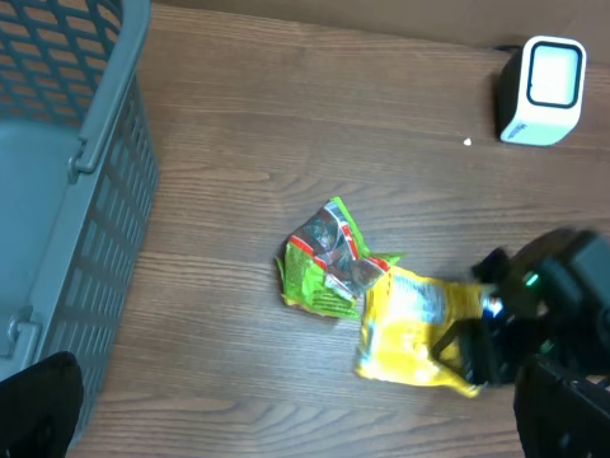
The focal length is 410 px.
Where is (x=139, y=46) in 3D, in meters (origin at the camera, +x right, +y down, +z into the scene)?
(-0.111, -0.122, 0.272)

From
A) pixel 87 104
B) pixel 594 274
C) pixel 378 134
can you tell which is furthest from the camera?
pixel 378 134

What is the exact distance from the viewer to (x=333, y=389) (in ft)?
1.586

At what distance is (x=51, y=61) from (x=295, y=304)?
361 millimetres

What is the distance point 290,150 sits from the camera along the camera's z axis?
564 millimetres

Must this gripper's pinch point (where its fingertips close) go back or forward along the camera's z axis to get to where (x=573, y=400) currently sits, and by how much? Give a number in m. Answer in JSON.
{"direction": "back", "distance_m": 0.021}

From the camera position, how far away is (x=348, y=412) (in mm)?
478

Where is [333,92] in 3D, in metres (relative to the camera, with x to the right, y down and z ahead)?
(0.041, -0.198, 0.599)

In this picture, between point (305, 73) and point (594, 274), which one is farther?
point (305, 73)

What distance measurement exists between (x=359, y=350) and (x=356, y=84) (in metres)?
0.374

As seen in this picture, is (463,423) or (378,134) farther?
(378,134)

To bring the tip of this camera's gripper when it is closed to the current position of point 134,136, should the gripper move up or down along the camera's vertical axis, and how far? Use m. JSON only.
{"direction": "up", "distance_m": 0.112}

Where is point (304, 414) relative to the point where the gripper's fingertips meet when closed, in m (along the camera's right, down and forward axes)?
(0.003, 0.179, 0.377)

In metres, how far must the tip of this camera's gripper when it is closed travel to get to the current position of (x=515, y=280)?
0.351

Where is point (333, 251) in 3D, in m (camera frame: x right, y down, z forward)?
(0.033, 0.026, 0.491)

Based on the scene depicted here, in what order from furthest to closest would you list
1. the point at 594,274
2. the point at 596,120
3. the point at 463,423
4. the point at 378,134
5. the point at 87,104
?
the point at 596,120 → the point at 378,134 → the point at 463,423 → the point at 87,104 → the point at 594,274

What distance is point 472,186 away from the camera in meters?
0.581

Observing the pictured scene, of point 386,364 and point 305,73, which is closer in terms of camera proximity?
point 386,364

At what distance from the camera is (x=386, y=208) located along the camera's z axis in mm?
557

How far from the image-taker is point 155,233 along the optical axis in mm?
511

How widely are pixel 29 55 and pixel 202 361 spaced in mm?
361

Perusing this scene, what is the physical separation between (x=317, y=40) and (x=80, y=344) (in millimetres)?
520

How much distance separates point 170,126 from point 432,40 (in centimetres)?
42.2

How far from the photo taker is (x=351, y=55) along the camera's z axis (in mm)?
620

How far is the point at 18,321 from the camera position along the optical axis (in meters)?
0.211

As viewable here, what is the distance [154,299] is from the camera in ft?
1.603

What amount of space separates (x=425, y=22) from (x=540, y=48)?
0.164m
